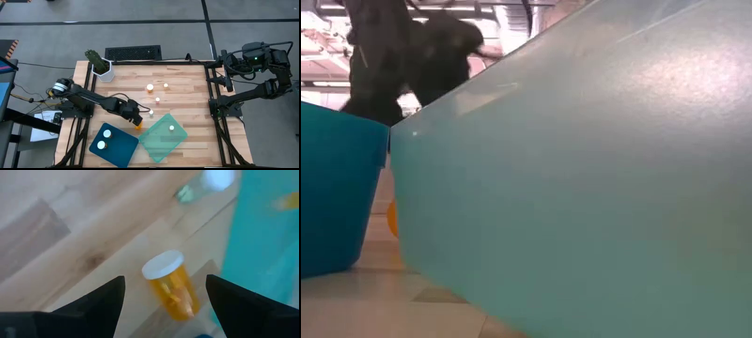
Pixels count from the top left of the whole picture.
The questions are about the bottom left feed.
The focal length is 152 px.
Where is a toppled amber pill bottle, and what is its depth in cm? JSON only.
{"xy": [172, 285], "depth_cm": 15.1}
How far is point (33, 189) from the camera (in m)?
0.141
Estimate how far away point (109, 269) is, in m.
0.170
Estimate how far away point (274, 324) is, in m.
0.053
